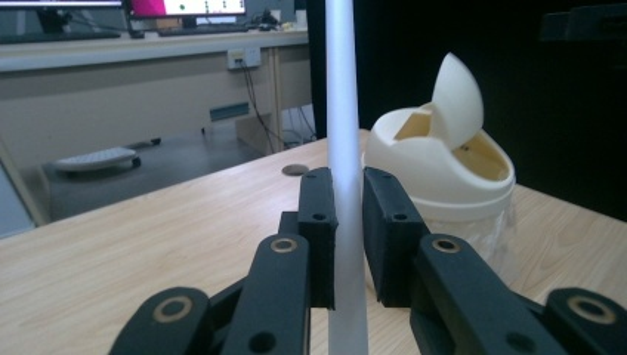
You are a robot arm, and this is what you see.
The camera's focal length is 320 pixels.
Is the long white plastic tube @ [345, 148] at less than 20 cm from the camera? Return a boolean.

true

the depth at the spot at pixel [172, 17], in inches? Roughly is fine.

63 in

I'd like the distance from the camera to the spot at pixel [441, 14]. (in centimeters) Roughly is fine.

89 cm

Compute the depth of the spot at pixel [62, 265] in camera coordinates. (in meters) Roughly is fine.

0.37 m

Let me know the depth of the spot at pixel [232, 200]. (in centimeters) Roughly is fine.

50 cm

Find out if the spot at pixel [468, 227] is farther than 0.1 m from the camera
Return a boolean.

true

